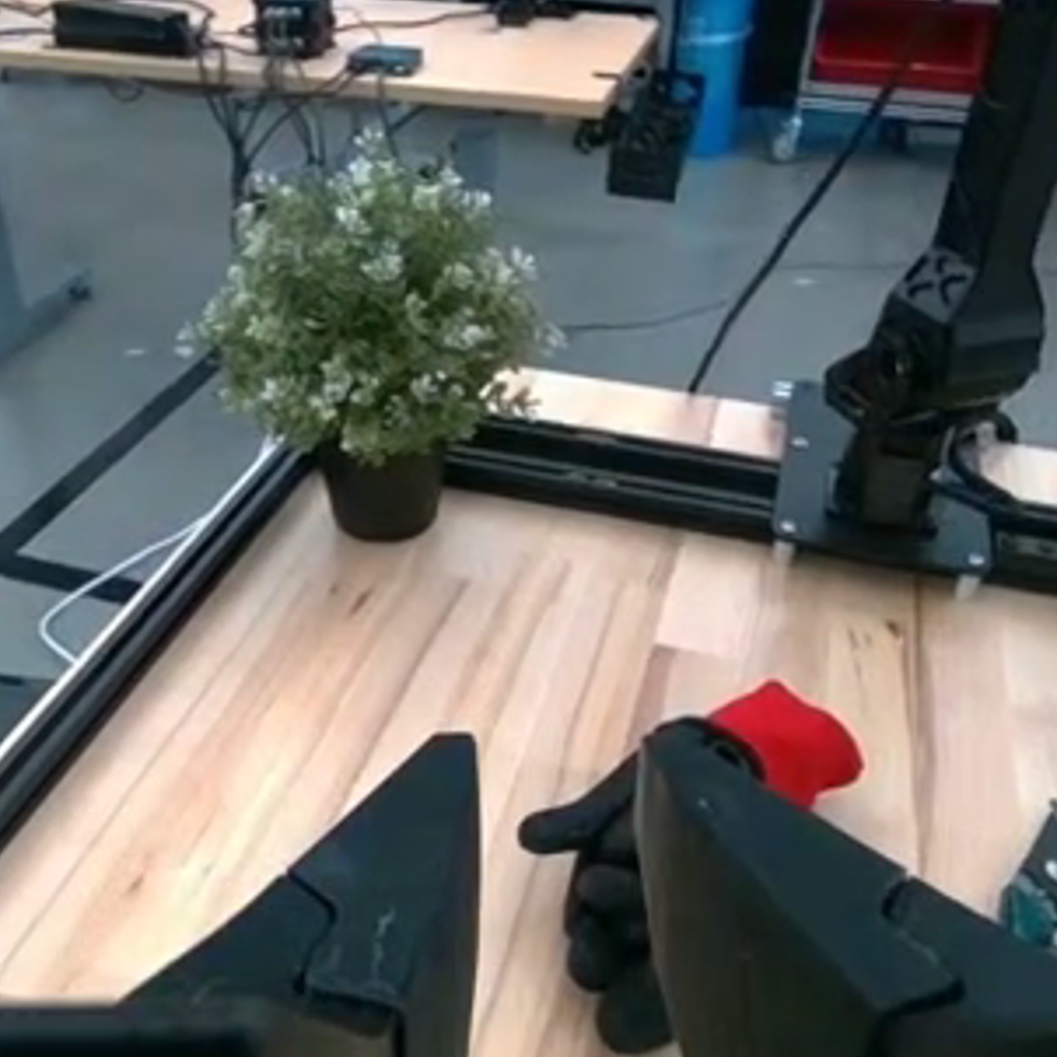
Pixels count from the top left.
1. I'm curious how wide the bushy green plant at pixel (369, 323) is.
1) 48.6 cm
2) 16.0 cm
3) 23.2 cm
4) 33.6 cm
2
